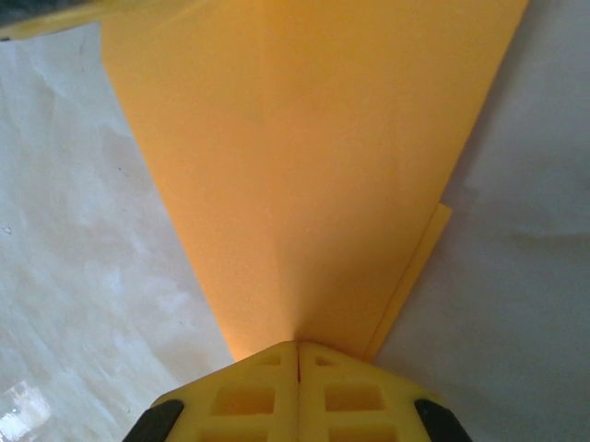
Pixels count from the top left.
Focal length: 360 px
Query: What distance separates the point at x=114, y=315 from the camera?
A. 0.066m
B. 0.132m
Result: B
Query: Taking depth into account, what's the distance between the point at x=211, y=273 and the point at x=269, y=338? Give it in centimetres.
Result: 2.4cm
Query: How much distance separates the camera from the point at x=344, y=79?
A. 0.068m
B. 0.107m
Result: A
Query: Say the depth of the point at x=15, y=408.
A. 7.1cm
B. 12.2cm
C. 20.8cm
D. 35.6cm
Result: C
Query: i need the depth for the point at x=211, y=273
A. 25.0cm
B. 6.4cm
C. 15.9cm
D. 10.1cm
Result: D
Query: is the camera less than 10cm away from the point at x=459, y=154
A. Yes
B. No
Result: A
